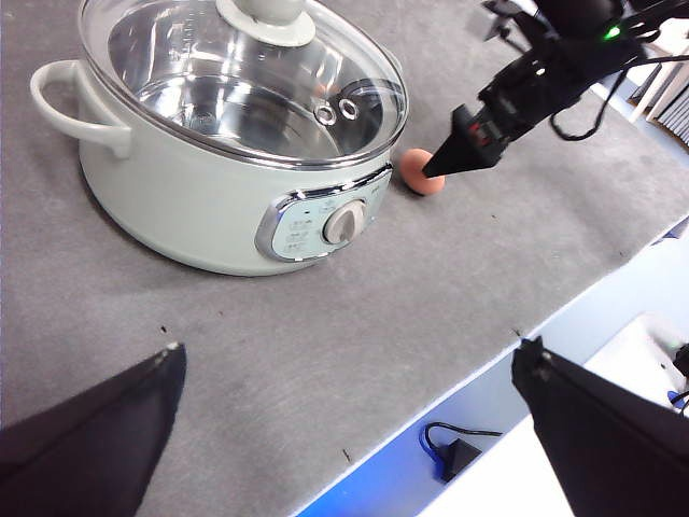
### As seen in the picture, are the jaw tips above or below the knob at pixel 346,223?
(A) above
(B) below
(B) below

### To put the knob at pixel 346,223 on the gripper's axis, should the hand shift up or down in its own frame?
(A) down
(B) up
(A) down

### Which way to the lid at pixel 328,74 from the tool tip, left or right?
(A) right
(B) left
(B) left

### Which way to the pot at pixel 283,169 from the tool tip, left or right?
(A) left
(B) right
(A) left

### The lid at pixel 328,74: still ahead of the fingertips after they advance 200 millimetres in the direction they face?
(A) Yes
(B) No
(A) Yes

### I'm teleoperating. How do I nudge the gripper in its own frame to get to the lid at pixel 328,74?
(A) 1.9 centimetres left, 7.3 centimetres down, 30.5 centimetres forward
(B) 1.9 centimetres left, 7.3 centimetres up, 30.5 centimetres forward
(B) 1.9 centimetres left, 7.3 centimetres up, 30.5 centimetres forward

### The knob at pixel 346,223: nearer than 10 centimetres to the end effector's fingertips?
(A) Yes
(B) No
(B) No

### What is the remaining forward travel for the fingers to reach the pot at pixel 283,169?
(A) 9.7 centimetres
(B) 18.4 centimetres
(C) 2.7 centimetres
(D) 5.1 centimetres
(B) 18.4 centimetres

